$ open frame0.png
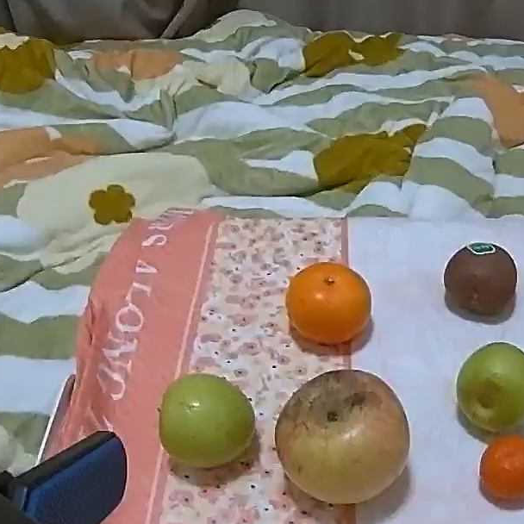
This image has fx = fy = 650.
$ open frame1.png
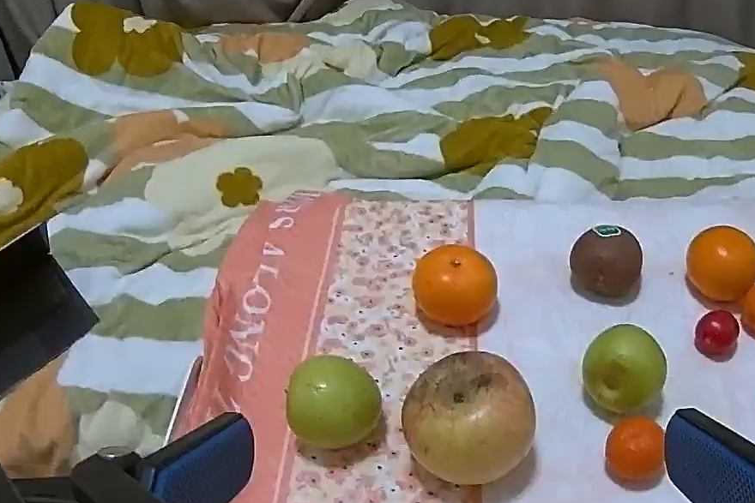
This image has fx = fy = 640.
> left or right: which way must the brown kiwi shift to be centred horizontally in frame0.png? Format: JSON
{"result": "left"}
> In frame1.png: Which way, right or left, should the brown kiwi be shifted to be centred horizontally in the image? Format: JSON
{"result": "left"}
